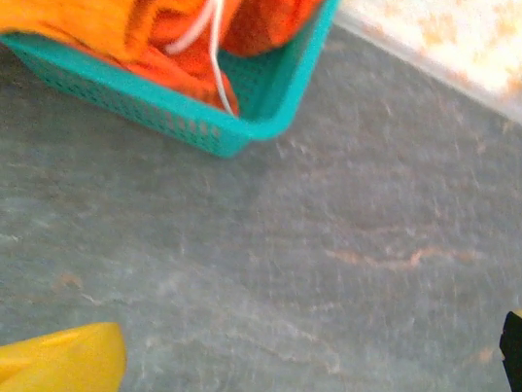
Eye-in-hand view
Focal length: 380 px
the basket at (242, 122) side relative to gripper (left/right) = left
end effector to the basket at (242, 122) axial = 20 cm
